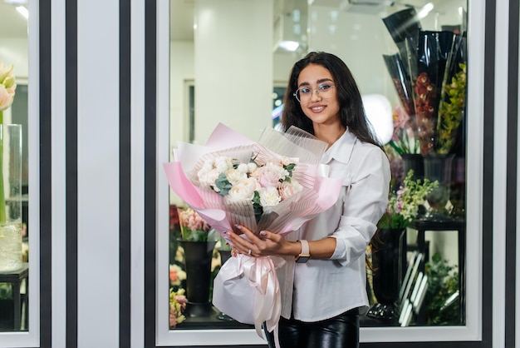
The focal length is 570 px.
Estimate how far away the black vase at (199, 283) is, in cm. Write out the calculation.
Edge pixels: (197, 241), (195, 316)
Real span: about 31.8 cm
Span in pixels = sqrt((197 - 195)^2 + (316 - 241)^2) = 75 px
Depth = focal length * real span / span in pixels = 570 * 31.8 / 75 = 241.7 cm
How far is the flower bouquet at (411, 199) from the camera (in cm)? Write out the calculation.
Edge pixels: (378, 227), (437, 181)
Real span: about 33.1 cm
Span in pixels = sqrt((437 - 378)^2 + (227 - 181)^2) = 75 px
Depth = focal length * real span / span in pixels = 570 * 33.1 / 75 = 251.6 cm
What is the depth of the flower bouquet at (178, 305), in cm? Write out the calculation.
Edge pixels: (172, 288), (172, 327)
Real span: about 16.4 cm
Span in pixels = 327 - 288 = 39 px
Depth = focal length * real span / span in pixels = 570 * 16.4 / 39 = 239.7 cm
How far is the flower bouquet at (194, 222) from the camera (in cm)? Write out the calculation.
Edge pixels: (180, 234), (214, 234)
Real span: about 13.9 cm
Span in pixels = 214 - 180 = 34 px
Depth = focal length * real span / span in pixels = 570 * 13.9 / 34 = 233.0 cm
